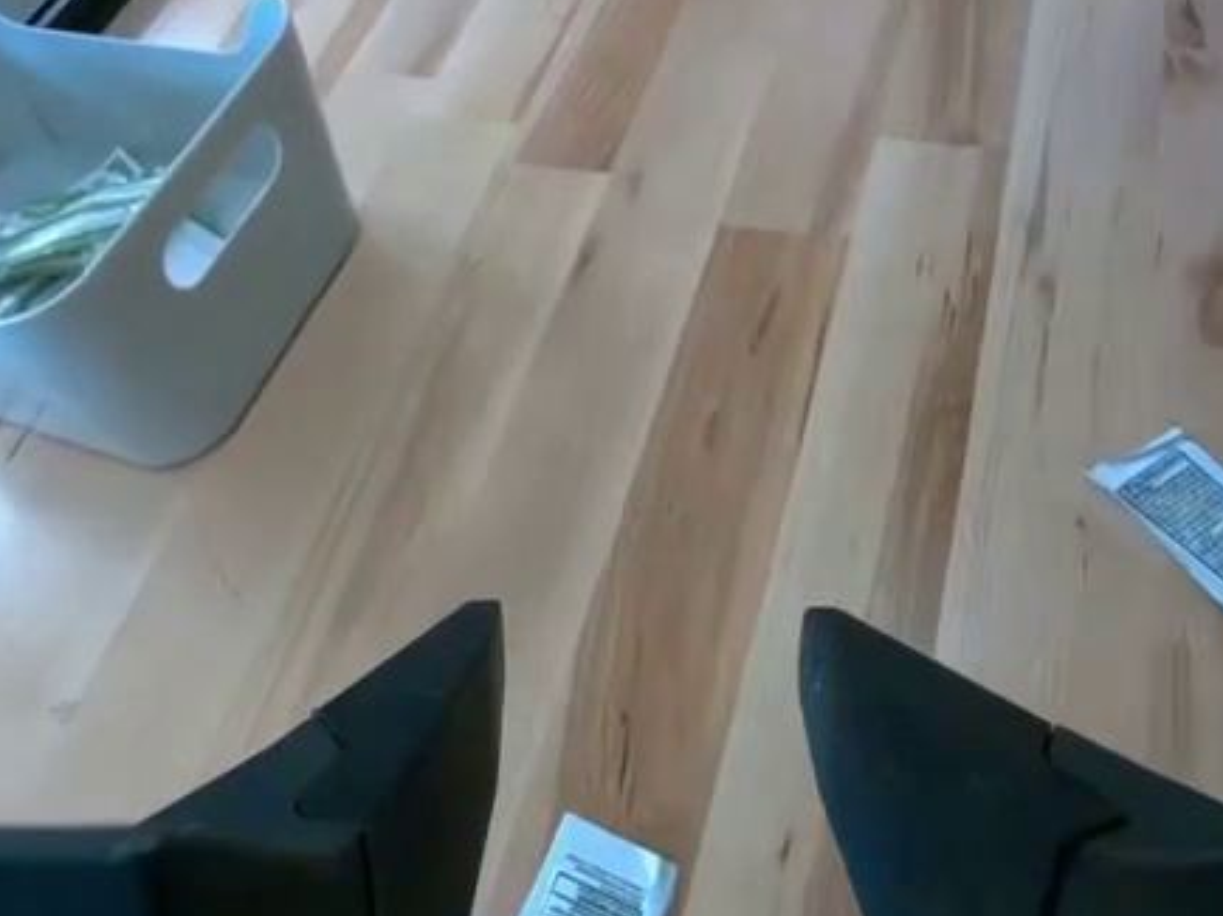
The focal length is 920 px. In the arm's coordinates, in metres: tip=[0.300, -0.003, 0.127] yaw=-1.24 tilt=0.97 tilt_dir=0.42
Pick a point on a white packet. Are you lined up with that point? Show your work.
White packet: pixel (584, 908)
Going straight down, the gripper lands at: (695, 886)
Offset right in the image ~ -0.026 m
Offset up in the image ~ -0.004 m
Image right, in the arm's axes = (cos(yaw), sin(yaw)) = (cos(-1.24), sin(-1.24)) = (0.325, -0.946)
Image up, in the arm's axes = (-sin(yaw), cos(yaw)) = (0.946, 0.325)
Move = offset right * image right + offset up * image up = -0.026 * (0.325, -0.946) + (-0.004) * (0.946, 0.325) = (-0.012, 0.023) m
New position = tip + move = (0.300, -0.003) + (-0.012, 0.023) = (0.288, 0.020) m
Distance to move = sqrt((-0.012)**2 + 0.023**2) = 0.026 m
Lined up (within 0.02 m)? 0.026 >= 0.02, so no
